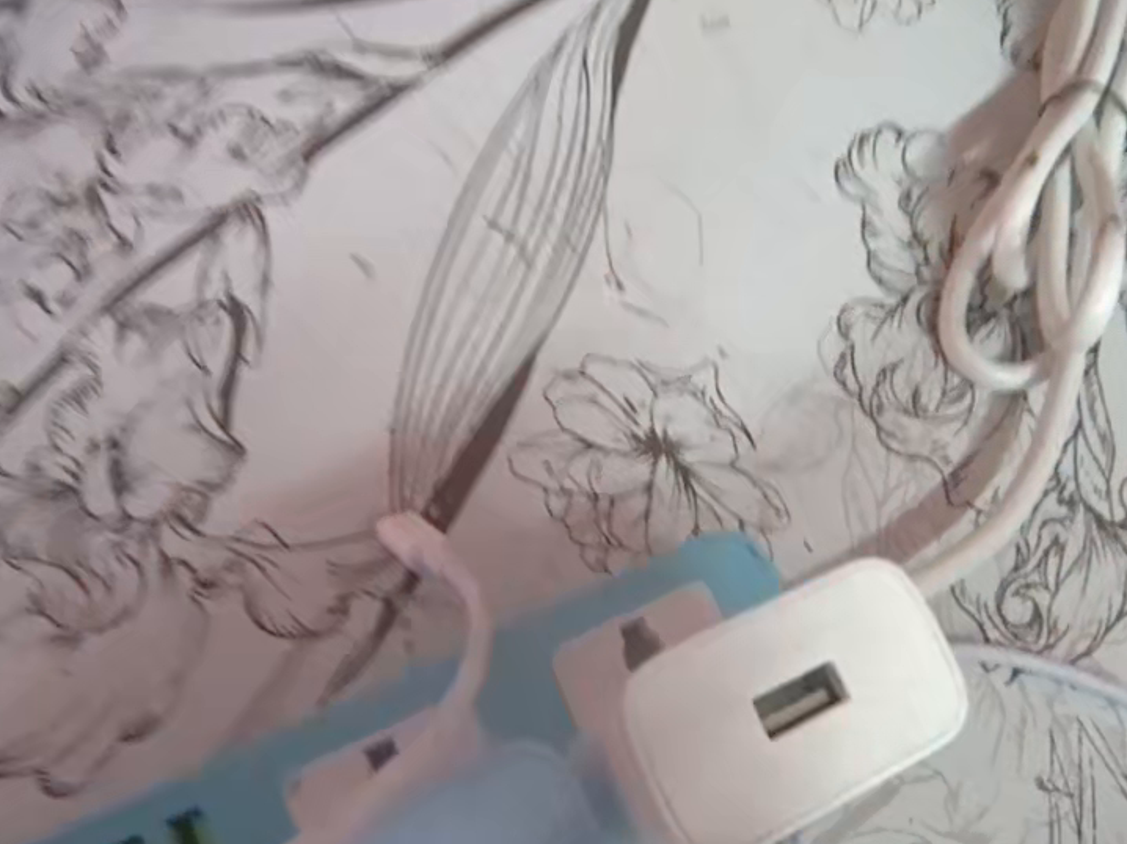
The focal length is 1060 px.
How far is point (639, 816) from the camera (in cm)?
13.4
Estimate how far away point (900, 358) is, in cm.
27.0
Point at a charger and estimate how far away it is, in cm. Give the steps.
Position in the image: (780, 711)
Edges: (623, 799), (941, 629)
Size in the image = sqrt((941 - 623)^2 + (799 - 629)^2) = 361 px
True size ≈ 4.8 cm
Distance from the camera = focal length * true size / size in the image = 1060 * 4.8 / 361 = 14.1 cm
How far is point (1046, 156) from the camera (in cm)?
26.8
